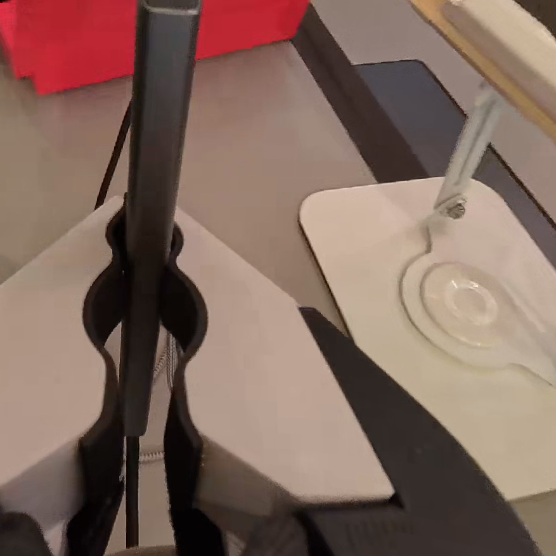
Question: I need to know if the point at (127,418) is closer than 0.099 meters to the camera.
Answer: No

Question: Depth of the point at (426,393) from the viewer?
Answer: I'd say 0.347 meters.

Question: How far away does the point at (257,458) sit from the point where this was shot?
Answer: Maybe 0.070 meters.

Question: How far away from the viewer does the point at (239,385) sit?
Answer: Roughly 0.080 meters.

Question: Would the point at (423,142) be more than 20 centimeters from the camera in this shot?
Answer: Yes

